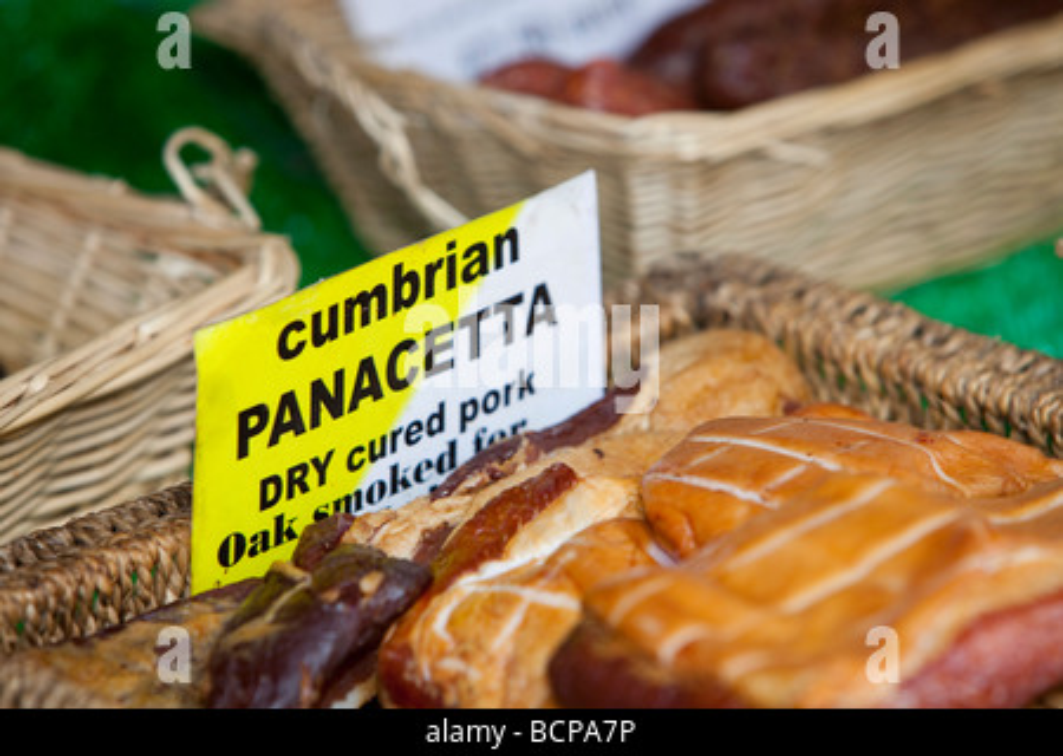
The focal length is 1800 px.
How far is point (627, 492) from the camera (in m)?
0.51
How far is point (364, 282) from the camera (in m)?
0.53
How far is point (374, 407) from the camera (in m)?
0.54
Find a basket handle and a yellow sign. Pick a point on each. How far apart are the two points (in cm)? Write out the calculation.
Basket handle: pixel (213, 176), depth ≈ 71.6 cm
Yellow sign: pixel (390, 376), depth ≈ 54.1 cm
Offset across the image ≈ 11.6 cm
Depth offset = 71.6 - 54.1 = 17.5 cm
Straight-line distance = √(offset across the image² + depth offset²) = √(11.6² + 17.5²) = 21.0 cm
